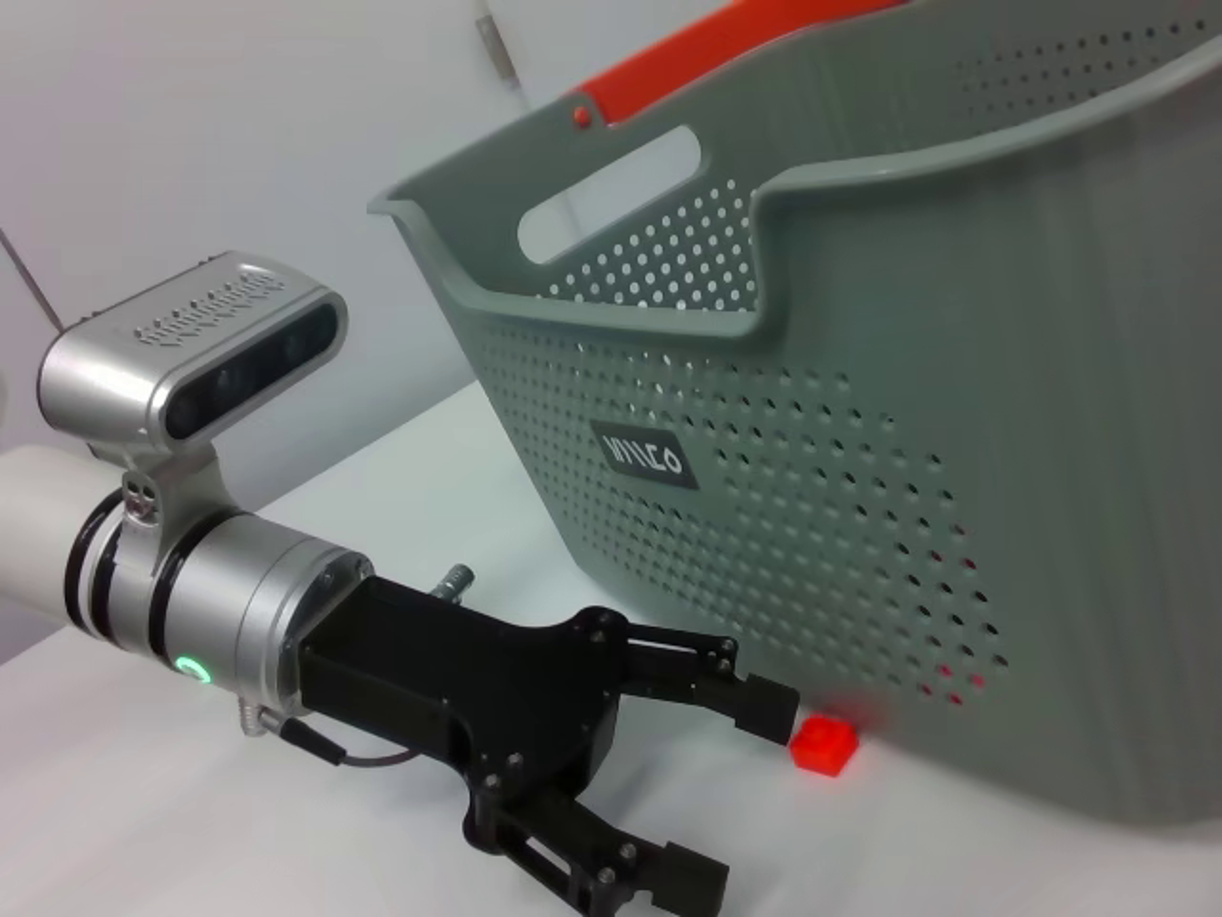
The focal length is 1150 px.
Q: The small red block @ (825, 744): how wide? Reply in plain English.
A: The span of the small red block @ (825, 744) from edge to edge is 1.8 centimeters.
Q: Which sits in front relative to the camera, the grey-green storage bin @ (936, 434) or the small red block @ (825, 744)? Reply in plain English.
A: Checking the grey-green storage bin @ (936, 434) against the small red block @ (825, 744), the one with less depth is the grey-green storage bin.
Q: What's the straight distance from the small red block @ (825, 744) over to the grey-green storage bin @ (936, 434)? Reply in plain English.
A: From the small red block @ (825, 744) to the grey-green storage bin @ (936, 434) it is 14.7 centimeters.
